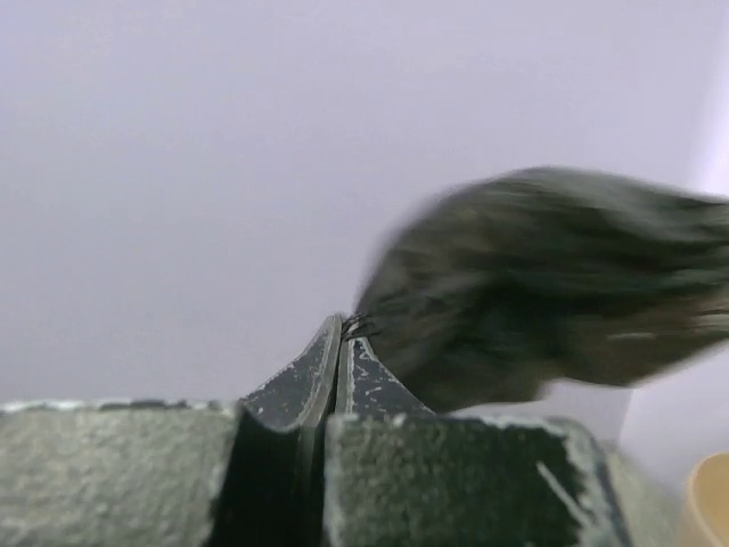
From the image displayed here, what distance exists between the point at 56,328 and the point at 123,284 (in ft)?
0.251

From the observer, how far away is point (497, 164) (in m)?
0.549

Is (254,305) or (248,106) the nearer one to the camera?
(248,106)

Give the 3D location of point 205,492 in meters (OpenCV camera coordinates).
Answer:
(-0.011, 0.015, 0.031)

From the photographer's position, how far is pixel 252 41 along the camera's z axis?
40.4 cm

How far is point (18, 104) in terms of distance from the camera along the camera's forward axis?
36.2cm

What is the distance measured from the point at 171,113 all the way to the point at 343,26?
0.595 feet

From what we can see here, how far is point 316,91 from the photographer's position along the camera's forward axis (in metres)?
0.442

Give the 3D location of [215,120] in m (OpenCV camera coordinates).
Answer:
(-0.139, -0.148, 0.421)

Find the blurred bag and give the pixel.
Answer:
[535, 285]

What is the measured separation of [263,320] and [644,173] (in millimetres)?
560

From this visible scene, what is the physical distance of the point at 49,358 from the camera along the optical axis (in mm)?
441

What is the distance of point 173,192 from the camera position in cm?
43.2

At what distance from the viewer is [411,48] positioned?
455 millimetres

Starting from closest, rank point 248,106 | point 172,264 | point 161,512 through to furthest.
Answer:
point 161,512, point 248,106, point 172,264

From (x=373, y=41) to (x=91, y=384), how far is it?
0.456 metres

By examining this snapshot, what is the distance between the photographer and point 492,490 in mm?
31

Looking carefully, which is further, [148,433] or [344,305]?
[344,305]
